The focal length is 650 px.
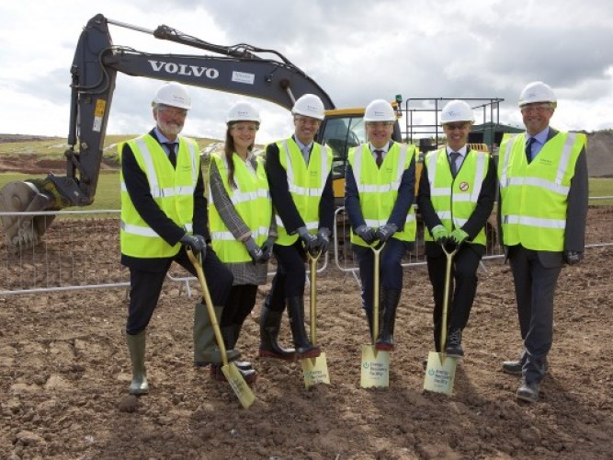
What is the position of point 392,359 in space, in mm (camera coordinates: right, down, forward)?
(729, 1090, 5499)

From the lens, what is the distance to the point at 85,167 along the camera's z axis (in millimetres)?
9976

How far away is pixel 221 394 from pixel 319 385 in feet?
2.34

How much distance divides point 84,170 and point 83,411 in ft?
20.5

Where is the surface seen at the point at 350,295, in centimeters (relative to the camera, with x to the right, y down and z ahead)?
(55, 82, 812)

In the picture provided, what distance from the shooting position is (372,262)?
16.6 ft

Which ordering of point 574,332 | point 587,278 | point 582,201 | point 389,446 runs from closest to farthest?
point 389,446, point 582,201, point 574,332, point 587,278

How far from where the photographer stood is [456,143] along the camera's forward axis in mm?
5036

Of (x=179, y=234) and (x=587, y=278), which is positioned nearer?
(x=179, y=234)

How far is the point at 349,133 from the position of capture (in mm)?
9961

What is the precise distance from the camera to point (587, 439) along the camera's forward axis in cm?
403

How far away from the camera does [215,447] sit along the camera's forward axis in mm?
3900

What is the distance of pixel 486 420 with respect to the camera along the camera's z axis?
4262mm

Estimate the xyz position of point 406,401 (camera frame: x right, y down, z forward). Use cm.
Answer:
(70, 120, 456)

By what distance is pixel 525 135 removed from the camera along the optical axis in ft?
15.9

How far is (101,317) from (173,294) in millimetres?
1172

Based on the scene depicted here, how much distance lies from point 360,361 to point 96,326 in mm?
2915

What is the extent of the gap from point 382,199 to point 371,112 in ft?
2.20

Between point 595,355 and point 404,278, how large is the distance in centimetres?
380

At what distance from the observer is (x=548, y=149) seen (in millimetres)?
4614

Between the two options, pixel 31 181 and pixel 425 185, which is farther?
pixel 31 181

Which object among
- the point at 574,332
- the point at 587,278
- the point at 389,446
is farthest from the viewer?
the point at 587,278
